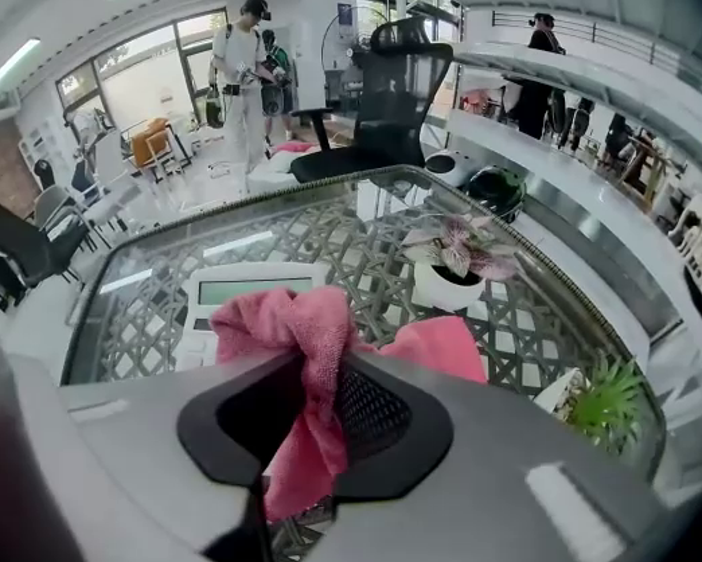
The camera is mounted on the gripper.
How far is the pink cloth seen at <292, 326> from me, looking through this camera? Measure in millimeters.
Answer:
Maybe 101 mm.
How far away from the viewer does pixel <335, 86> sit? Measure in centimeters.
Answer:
Maybe 274.1 cm.
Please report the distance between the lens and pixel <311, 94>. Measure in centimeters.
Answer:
About 259.0 cm.
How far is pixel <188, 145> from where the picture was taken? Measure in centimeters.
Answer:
It's 232.1 cm away.
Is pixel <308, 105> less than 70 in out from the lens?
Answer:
No.
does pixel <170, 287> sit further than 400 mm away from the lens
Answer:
No.
